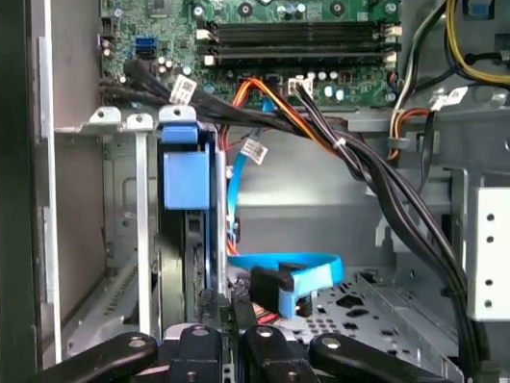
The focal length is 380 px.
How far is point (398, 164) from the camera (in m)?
0.292
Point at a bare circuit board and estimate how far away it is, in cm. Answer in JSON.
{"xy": [156, 21], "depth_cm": 31.4}
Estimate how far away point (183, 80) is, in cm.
24.3
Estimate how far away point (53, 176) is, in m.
0.171
